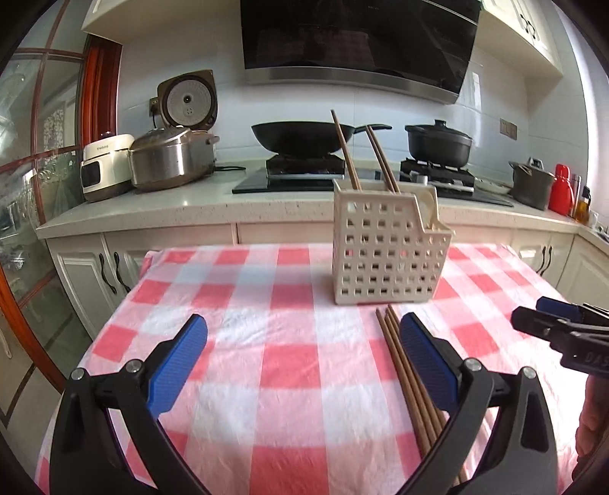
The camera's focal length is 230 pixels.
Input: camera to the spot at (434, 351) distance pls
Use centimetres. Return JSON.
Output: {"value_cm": 7.9}
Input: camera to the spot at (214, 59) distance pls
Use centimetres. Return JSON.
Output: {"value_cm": 71.6}
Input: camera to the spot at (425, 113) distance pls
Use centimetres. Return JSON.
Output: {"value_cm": 85.1}
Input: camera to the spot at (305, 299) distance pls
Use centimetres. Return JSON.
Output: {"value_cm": 31.4}
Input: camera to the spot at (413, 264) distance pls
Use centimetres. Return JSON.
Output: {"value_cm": 26.7}
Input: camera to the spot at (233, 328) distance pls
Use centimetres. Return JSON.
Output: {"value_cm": 26.0}
